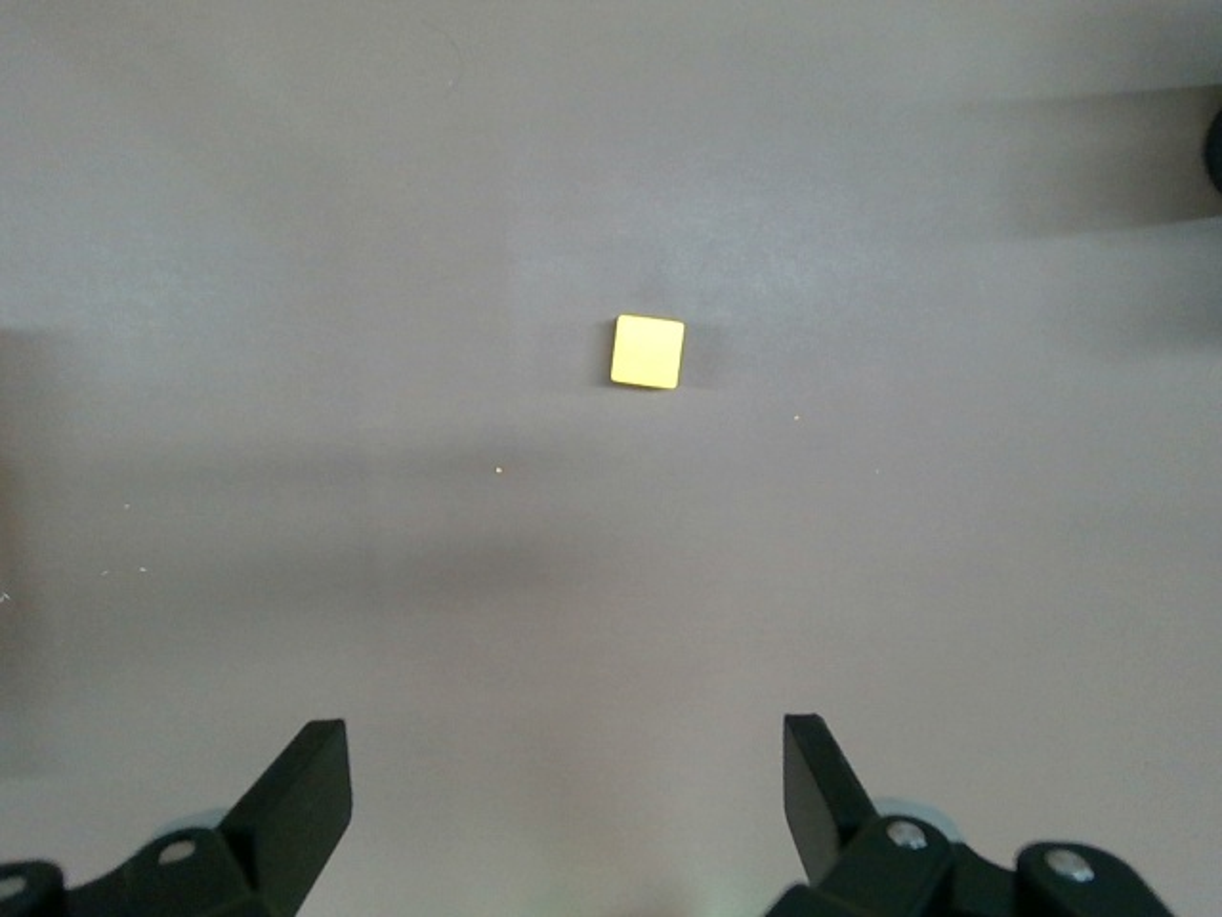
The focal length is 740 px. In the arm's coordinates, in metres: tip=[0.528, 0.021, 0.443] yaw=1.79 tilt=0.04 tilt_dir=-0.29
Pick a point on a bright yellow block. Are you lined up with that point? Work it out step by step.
Bright yellow block: at (646, 354)
Spot straight below the gripper: (606, 453)
Gap right in the image ≈ 0.031 m
Gap up in the image ≈ 0.080 m
Image right, in the arm's axes = (cos(yaw), sin(yaw)) = (cos(1.79), sin(1.79)) = (-0.217, 0.976)
Image up, in the arm's axes = (-sin(yaw), cos(yaw)) = (-0.976, -0.217)
Move = gap right × image right + gap up × image up = 0.031 × (-0.217, 0.976) + 0.080 × (-0.976, -0.217) = (-0.085, 0.013) m
Goal = tip + move = (0.528, 0.021) + (-0.085, 0.013) = (0.443, 0.034) m
Length of the move = √((-0.085)² + 0.013²) = 0.086 m
Lined up (within 0.02 m)? 0.086 ≥ 0.02, so no
